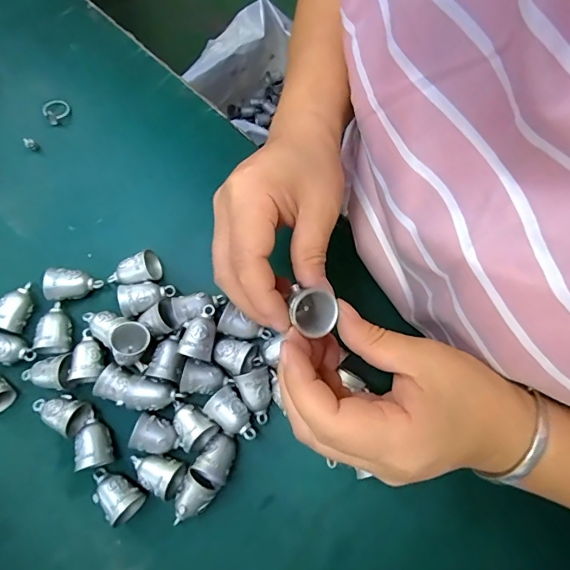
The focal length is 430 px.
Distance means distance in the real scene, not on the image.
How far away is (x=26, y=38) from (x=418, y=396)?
0.444 metres

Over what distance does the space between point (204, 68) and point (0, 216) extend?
433 mm

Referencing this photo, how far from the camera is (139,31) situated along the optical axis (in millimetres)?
1209

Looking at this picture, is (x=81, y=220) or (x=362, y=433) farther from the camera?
(x=81, y=220)

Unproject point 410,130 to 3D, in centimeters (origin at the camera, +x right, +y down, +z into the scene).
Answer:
(6.7, -8.2, 22.0)

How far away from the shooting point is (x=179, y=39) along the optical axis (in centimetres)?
125.7

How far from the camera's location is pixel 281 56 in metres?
0.770

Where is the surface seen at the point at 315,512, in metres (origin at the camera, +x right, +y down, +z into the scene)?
(0.021, 0.153, 0.301)

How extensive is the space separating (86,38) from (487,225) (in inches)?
14.92

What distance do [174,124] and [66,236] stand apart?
12.8cm

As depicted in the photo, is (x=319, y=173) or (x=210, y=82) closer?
(x=319, y=173)

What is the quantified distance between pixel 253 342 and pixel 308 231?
0.109 meters

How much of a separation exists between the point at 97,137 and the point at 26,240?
0.102m

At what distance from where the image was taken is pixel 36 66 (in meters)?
0.378

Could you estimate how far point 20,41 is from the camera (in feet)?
1.267

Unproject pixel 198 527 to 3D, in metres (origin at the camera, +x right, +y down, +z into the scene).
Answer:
(-0.058, 0.163, 0.305)

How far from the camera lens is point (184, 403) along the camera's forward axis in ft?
1.020

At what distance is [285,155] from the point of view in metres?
0.230

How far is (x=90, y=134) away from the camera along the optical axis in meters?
0.367

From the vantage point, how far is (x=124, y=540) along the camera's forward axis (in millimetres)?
307

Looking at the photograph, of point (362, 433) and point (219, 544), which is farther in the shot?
point (219, 544)

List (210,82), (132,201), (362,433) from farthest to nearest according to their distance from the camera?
(210,82) > (132,201) > (362,433)

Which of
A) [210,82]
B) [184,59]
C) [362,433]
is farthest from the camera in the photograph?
[184,59]
